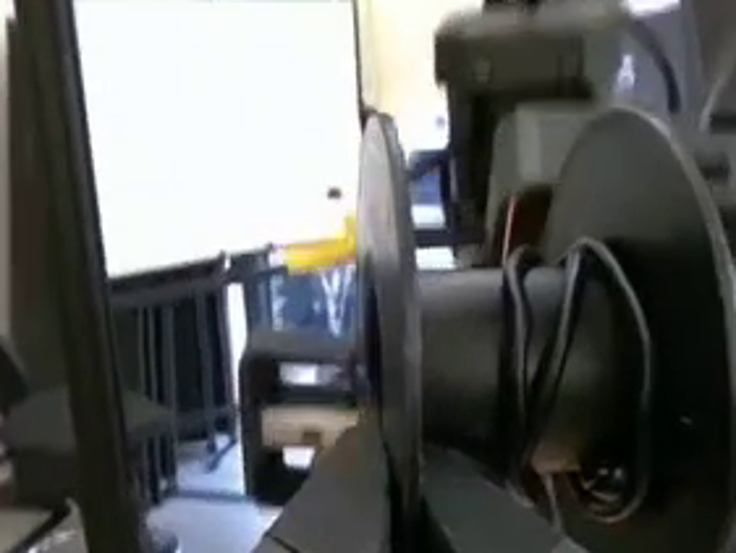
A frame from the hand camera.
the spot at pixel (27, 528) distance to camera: 2.863 m
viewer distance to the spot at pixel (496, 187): 0.274 m
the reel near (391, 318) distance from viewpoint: 0.103 m
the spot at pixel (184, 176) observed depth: 2.843 m
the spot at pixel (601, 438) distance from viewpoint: 0.134 m
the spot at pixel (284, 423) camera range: 0.225 m
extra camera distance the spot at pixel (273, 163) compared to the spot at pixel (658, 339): 2.915 m
